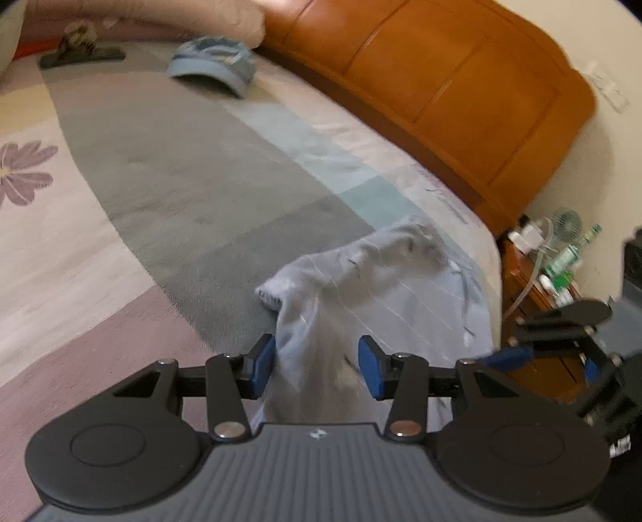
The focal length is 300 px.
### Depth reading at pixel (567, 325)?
Approximately 16.2 cm.

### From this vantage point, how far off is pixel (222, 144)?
Approximately 29.9 cm.

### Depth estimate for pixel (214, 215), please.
Approximately 22.2 cm.

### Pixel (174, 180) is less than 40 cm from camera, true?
Yes.

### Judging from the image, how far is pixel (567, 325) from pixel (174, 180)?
Approximately 33.4 cm.

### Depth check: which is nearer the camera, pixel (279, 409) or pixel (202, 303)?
Pixel (279, 409).

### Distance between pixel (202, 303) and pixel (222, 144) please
Approximately 21.0 cm.

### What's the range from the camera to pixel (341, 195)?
Approximately 35.6 cm.

